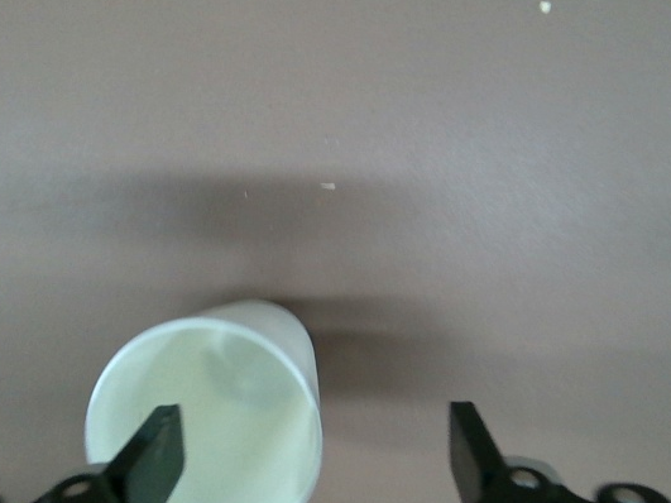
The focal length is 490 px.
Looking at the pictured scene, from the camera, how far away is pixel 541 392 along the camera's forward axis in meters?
0.23

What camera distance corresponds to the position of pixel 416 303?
22.8cm

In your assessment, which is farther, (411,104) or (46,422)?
(46,422)

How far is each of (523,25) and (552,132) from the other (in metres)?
0.05

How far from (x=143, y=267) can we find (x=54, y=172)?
0.204ft

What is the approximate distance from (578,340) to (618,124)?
0.328 feet

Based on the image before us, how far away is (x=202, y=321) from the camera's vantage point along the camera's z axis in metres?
0.17

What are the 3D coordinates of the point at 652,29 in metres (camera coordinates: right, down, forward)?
(0.140, -0.098, 0.207)

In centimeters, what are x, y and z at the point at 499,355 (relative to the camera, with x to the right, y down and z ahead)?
(7.7, 4.9, 22.8)

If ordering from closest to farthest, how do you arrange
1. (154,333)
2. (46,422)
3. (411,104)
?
(154,333) → (411,104) → (46,422)

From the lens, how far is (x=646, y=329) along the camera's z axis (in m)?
0.22

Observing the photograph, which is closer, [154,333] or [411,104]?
[154,333]

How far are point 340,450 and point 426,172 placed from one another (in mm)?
139

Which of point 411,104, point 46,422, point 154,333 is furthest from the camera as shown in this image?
point 46,422

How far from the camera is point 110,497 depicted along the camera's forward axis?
0.11 meters

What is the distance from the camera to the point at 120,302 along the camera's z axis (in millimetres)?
240

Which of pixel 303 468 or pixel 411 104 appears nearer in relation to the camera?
pixel 303 468

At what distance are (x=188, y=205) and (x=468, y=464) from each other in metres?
0.17

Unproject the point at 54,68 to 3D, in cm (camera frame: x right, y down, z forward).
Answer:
(-13.3, -8.7, 23.0)

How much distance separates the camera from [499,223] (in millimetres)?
221

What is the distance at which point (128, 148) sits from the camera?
0.23m

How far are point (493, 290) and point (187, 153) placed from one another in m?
0.16

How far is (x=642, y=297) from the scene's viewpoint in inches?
8.65
